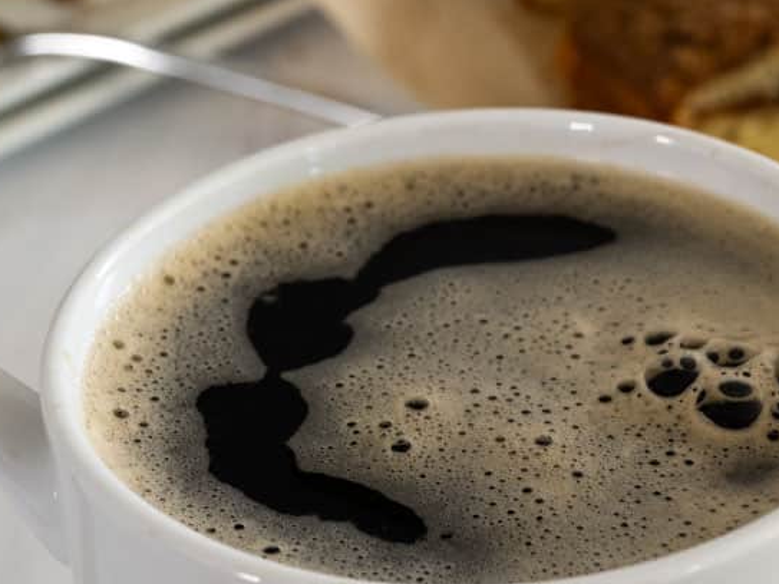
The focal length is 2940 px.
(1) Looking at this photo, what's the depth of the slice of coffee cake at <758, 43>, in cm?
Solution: 54.1 cm
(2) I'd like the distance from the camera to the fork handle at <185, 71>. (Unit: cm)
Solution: 53.2 cm
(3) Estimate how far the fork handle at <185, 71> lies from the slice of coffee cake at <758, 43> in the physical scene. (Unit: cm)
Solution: 10.5 cm
